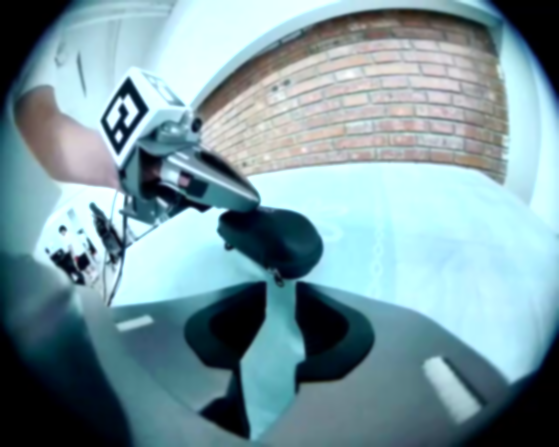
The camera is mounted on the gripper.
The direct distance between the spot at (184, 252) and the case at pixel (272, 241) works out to 21.7cm.
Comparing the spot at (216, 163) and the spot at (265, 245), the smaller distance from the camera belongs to the spot at (265, 245).
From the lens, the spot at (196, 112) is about 82.1cm away.
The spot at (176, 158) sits 9.4cm from the camera.
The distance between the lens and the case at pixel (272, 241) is 11.9cm.
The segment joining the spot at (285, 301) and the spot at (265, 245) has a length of 5.6cm.
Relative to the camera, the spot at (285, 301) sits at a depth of 11.1cm.
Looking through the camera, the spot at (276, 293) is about 12.0cm away.
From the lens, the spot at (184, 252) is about 22.4cm away.
